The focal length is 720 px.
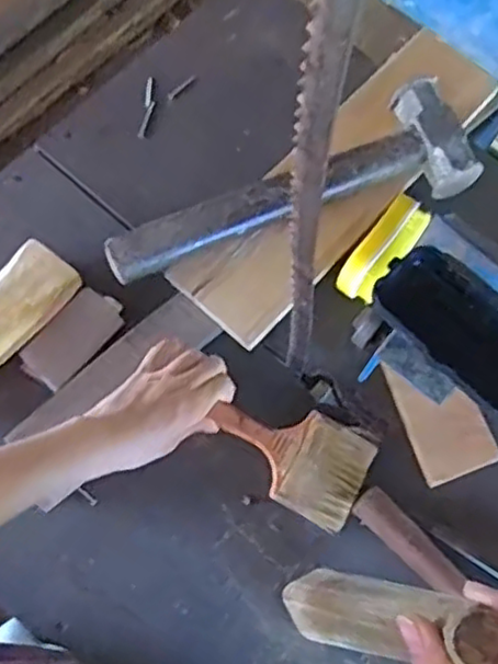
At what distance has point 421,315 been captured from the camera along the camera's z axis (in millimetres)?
422

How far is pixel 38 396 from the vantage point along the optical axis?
0.659 metres

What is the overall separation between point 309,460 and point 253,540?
87mm

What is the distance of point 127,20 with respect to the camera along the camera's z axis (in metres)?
1.570

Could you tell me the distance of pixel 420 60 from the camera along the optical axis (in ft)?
2.450

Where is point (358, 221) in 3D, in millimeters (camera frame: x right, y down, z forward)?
(106, -104, 704)

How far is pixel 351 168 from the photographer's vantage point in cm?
68.4

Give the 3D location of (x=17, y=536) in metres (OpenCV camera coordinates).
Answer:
(-0.198, 0.176, 0.618)

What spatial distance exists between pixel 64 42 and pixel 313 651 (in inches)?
51.99

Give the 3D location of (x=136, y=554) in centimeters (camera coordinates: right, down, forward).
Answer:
(-9.9, 19.7, 62.7)

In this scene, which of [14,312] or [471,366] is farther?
[14,312]

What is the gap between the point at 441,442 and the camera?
654mm

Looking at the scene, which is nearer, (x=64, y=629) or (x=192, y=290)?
(x=64, y=629)

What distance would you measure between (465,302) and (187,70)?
48.8 cm

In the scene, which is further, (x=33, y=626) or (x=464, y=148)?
(x=464, y=148)

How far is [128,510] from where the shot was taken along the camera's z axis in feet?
2.091

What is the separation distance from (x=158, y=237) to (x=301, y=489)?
0.842ft

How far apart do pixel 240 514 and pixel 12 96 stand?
1.153m

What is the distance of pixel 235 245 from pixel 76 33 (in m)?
1.049

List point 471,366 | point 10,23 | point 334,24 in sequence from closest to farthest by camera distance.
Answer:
point 334,24
point 471,366
point 10,23

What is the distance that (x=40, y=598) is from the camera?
2.010 ft

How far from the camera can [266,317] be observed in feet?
2.187

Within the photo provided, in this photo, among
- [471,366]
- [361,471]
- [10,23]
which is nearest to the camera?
[471,366]
